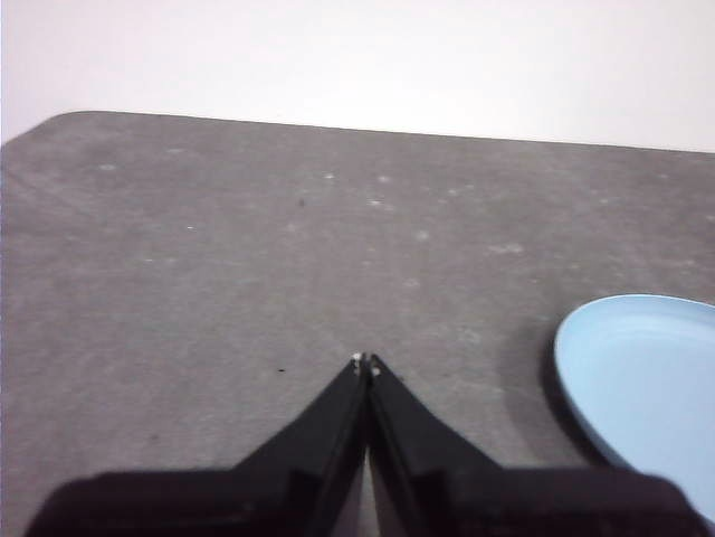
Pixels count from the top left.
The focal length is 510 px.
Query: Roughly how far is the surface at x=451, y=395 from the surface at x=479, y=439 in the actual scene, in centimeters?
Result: 3.3cm
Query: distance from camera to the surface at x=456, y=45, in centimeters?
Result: 70.6cm
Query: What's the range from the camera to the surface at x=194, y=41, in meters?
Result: 0.679m
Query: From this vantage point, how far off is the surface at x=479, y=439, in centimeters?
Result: 27.4cm
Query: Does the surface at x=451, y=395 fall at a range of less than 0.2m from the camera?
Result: nope
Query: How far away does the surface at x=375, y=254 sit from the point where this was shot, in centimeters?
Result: 43.6cm
